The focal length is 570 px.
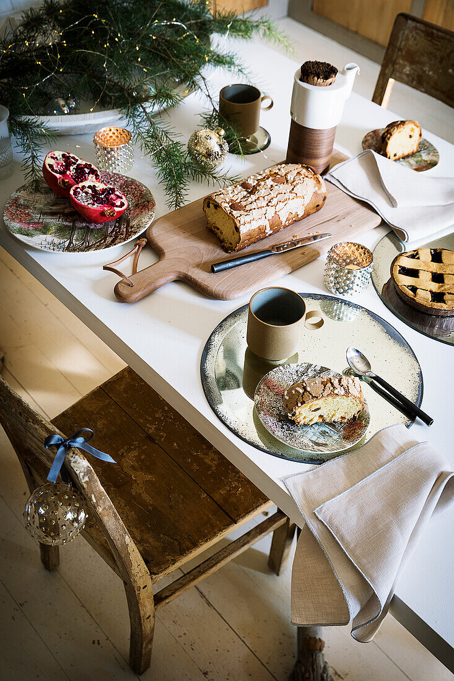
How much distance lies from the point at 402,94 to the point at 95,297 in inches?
115

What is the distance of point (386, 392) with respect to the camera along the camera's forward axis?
0.92 m

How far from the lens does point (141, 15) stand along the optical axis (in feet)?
4.90

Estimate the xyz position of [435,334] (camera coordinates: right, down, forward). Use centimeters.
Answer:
(37, -1, 101)

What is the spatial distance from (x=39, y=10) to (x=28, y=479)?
1.26 m

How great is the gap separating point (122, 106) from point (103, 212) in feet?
1.25

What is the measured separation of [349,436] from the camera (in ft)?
2.79

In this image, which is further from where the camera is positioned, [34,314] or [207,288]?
[34,314]

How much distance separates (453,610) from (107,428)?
754 millimetres

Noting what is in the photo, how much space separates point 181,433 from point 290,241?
46 cm

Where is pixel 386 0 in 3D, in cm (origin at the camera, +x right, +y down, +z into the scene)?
(94, -200, 336)

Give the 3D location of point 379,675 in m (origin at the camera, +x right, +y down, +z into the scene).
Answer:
(0.36, 0.78, 1.33)

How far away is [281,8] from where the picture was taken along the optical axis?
3.77 metres

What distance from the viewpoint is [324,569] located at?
2.46ft

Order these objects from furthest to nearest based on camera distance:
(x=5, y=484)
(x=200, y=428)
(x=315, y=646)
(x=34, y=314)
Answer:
1. (x=34, y=314)
2. (x=5, y=484)
3. (x=315, y=646)
4. (x=200, y=428)

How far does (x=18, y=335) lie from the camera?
1986 mm

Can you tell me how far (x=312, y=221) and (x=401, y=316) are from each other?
0.29 meters

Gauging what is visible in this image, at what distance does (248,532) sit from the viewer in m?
1.25

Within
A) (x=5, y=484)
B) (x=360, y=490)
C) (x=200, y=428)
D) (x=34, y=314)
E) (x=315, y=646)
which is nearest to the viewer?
(x=360, y=490)

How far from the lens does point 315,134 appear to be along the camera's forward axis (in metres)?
1.21

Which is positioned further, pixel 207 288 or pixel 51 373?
pixel 51 373

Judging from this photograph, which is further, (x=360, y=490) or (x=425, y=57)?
(x=425, y=57)

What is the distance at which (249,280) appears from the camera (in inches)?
42.3
